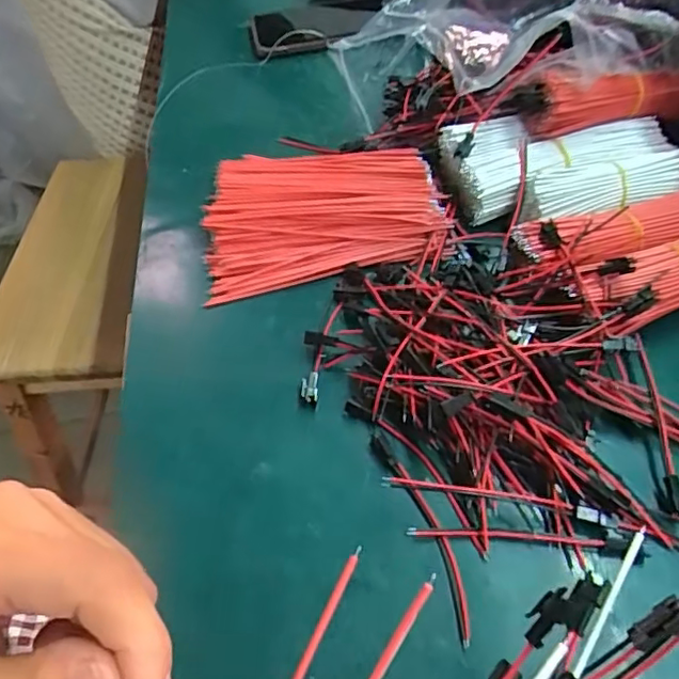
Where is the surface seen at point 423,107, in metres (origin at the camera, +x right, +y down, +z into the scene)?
(0.057, -0.158, 0.423)

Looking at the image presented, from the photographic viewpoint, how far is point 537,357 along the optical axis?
305mm

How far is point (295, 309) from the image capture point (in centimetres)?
37.4

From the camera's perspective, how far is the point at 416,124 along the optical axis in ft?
1.399

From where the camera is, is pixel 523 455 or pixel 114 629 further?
pixel 523 455

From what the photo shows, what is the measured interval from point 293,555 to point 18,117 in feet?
4.440

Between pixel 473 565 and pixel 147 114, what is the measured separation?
2.542 ft

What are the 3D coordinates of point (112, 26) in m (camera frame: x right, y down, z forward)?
(-0.284, -0.393, 0.779)

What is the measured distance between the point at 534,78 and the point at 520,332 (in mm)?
181

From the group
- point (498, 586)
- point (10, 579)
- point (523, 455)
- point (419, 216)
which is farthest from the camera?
point (419, 216)

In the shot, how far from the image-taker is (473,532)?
283 mm

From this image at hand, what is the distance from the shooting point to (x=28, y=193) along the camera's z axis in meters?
1.491

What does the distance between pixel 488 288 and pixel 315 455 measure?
0.131 metres

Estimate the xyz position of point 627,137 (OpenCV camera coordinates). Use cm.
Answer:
(18.6, -13.1, 39.9)

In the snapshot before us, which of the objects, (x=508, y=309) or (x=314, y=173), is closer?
(x=508, y=309)

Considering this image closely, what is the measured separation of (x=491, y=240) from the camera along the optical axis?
38.5 cm

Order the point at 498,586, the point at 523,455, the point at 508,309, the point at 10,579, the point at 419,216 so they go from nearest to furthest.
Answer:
the point at 10,579
the point at 498,586
the point at 523,455
the point at 508,309
the point at 419,216

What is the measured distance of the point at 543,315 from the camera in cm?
32.9

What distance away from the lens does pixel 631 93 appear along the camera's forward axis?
394mm

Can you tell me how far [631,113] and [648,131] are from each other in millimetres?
17

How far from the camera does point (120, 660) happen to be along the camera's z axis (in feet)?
0.552

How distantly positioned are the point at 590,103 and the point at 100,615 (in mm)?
382

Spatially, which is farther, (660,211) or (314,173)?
(314,173)
